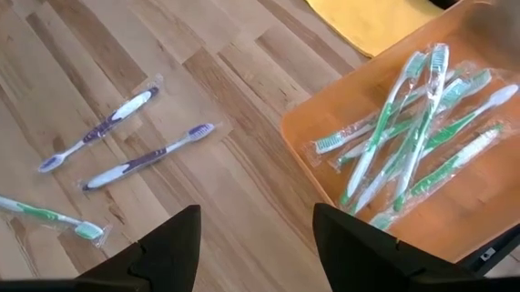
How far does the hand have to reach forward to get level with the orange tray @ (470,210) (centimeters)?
16.8
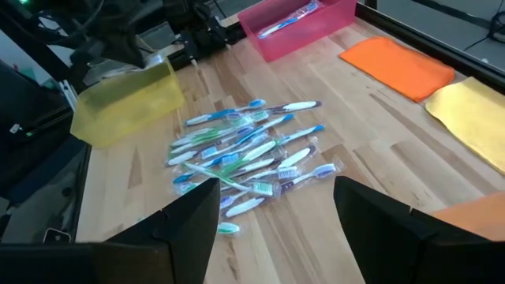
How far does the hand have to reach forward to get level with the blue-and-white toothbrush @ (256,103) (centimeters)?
42.1
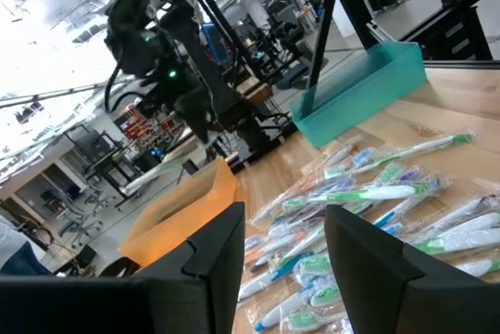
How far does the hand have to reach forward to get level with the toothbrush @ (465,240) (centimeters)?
11.3
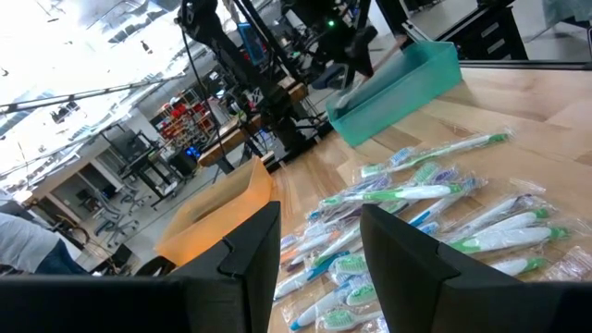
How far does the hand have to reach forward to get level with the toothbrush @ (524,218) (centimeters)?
12.2
